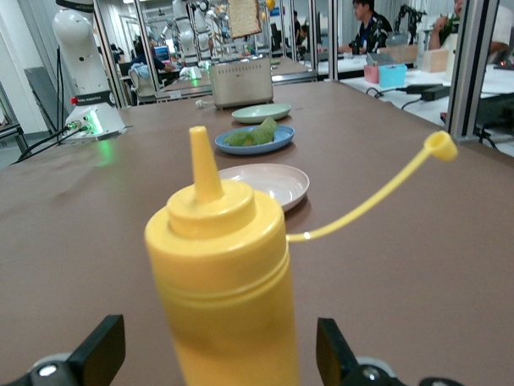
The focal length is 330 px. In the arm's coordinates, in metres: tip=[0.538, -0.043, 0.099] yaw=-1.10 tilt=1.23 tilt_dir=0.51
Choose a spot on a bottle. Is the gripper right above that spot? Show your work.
Bottle: pixel (218, 246)
Spot straight below the gripper: (223, 324)
Gap right in the picture ≈ 0.009 m
Gap up in the picture ≈ -0.019 m, ignoring height (the point only appears above the landing spot because of the viewpoint)
Picture right, in the arm's axes = (cos(yaw), sin(yaw)) = (cos(-1.10), sin(-1.10)) = (0.454, -0.891)
Picture up, in the arm's axes = (-sin(yaw), cos(yaw)) = (0.891, 0.454)
Move = gap right · picture right + gap up · picture up = 0.009 · (0.454, -0.891) + (-0.019) · (0.891, 0.454) = (-0.013, -0.017) m
Target = tip + move = (0.538, -0.043) + (-0.013, -0.017) = (0.525, -0.060) m
Distance to move = √((-0.013)² + (-0.017)²) = 0.021 m
Lined up (within 0.02 m)? 0.021 ≥ 0.02, so no
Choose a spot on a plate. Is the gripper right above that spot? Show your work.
Plate: pixel (285, 182)
Spot straight below the gripper: (223, 324)
Gap right in the picture ≈ 0.073 m
Gap up in the picture ≈ 0.397 m
Picture right, in the arm's axes = (cos(yaw), sin(yaw)) = (cos(-1.10), sin(-1.10)) = (0.454, -0.891)
Picture up, in the arm's axes = (-sin(yaw), cos(yaw)) = (0.891, 0.454)
Move = gap right · picture right + gap up · picture up = 0.073 · (0.454, -0.891) + 0.397 · (0.891, 0.454) = (0.387, 0.115) m
Target = tip + move = (0.538, -0.043) + (0.387, 0.115) = (0.925, 0.072) m
Distance to move = √(0.387² + 0.115²) = 0.404 m
Lined up (within 0.02 m)? 0.404 ≥ 0.02, so no
